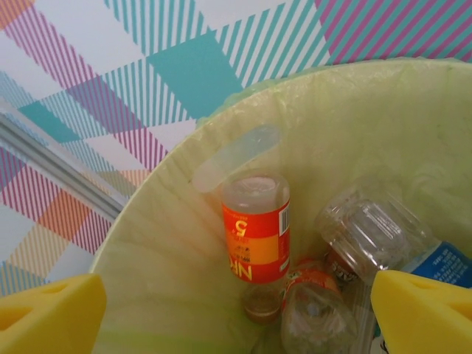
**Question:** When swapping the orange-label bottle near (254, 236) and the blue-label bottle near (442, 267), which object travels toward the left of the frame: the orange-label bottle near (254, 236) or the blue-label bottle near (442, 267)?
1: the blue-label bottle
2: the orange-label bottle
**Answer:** 1

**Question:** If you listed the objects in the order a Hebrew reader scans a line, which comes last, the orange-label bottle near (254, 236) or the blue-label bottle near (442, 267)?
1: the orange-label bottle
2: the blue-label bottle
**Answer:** 1

